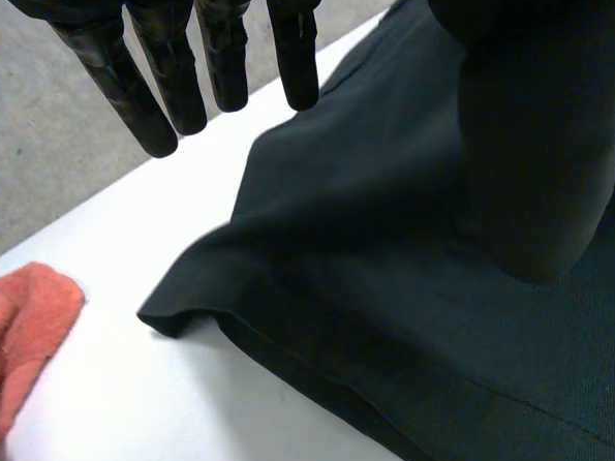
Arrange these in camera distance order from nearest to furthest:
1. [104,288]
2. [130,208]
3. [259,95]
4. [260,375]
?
[260,375]
[104,288]
[130,208]
[259,95]

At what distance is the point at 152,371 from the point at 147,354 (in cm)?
1.8

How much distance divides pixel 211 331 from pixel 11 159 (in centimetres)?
46.3

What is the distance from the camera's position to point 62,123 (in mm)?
553

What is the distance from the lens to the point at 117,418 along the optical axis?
233mm

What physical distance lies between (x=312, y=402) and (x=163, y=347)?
121 mm

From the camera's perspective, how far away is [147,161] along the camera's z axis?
0.630 metres

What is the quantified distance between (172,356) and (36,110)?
458mm

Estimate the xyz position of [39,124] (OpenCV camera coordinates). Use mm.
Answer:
(-363, -144, 539)

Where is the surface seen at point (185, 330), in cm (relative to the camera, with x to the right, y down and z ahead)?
(-8.1, 6.7, 26.9)

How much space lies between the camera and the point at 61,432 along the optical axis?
0.237 meters

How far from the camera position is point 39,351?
285 mm

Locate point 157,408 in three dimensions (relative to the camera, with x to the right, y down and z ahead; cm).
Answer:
(-8.5, 10.2, 22.8)

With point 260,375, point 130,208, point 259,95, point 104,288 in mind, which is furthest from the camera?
point 259,95

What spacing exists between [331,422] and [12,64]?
581 mm

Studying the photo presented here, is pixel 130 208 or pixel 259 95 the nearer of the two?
pixel 130 208

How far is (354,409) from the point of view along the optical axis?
17.5cm

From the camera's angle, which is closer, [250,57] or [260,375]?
[260,375]

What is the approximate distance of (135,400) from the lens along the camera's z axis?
0.780 ft

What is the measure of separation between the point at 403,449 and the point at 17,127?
603 mm

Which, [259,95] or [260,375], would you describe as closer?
[260,375]

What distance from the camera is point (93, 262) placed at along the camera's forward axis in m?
0.393

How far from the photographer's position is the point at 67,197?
0.587 m
